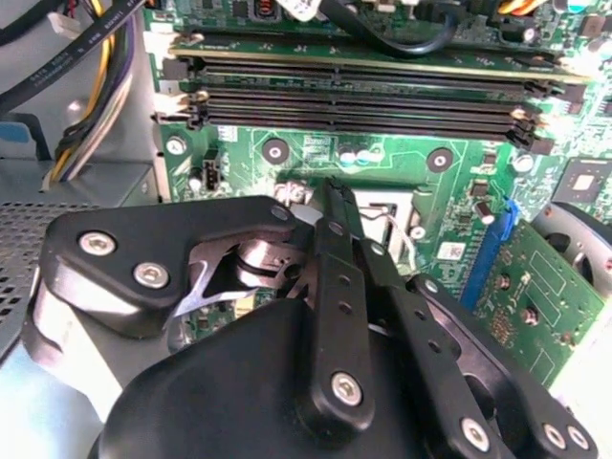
Question: Camera-wise, the spot at [94, 101] or the spot at [77, 247], which is closer?
Answer: The spot at [77, 247].

Question: Tell me the distance from the camera to the spot at [409, 76]. Roughly is fine. Spell it out.
Answer: Fifteen centimetres.

Question: Less than 30 centimetres from the camera: is that where the spot at [277, 163] is? Return a boolean.
Answer: True

Question: If I drew a straight line from the spot at [277, 163] to the spot at [409, 76], how long would it be? Roughly is fine. Spell it out.
Answer: Seven centimetres.

Question: The spot at [469, 57] further away than the spot at [153, 153]? Return a boolean.
Answer: False

Question: Camera-to-spot at [564, 317] range? Roughly is fine. Spell it out.
Answer: Fourteen centimetres.

